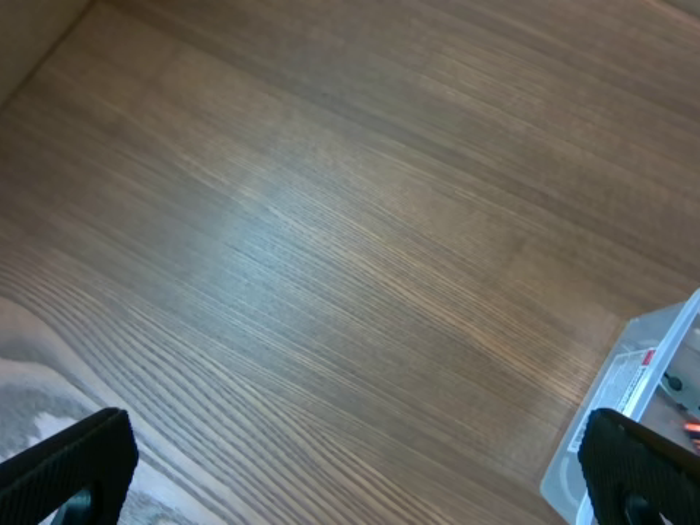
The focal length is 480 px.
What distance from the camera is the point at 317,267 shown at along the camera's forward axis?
1.308 feet

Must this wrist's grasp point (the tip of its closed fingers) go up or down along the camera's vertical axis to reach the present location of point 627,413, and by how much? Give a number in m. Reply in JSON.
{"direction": "down", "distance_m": 0.053}

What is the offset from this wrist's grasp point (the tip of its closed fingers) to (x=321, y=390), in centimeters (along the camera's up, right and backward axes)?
(-6.7, -2.4, -28.0)

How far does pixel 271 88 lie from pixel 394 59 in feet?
0.387

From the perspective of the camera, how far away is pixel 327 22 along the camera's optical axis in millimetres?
456

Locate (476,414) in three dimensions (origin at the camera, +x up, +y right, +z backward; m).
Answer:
(-0.119, 0.099, -0.366)

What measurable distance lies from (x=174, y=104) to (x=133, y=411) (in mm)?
272

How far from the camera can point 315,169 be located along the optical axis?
42.0 centimetres

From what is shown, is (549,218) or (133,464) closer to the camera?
(133,464)

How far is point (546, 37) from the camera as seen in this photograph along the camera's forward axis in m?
0.444

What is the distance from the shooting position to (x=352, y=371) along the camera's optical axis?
14.87 inches

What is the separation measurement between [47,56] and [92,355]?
0.294 meters

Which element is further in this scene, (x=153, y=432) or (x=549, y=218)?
(x=549, y=218)

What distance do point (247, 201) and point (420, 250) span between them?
156 millimetres

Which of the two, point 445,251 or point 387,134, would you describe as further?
point 387,134

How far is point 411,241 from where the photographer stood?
15.79 inches

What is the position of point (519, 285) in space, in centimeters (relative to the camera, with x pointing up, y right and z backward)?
(-1.9, 14.1, -38.9)

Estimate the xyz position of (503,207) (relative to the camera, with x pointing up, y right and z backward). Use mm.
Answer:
(47, 133, -405)

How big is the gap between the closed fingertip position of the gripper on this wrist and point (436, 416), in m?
0.293

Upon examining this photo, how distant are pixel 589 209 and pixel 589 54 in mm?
155

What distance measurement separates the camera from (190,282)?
0.400m

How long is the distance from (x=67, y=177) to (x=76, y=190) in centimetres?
1.6

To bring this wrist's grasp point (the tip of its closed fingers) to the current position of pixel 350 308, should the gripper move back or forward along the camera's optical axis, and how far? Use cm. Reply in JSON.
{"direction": "forward", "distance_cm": 29.4}

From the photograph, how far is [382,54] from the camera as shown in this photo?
445mm

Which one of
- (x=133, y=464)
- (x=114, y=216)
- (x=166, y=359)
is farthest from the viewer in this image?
(x=114, y=216)

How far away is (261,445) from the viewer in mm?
368

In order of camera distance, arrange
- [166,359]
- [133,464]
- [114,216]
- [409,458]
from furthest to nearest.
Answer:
[114,216] > [166,359] > [409,458] > [133,464]
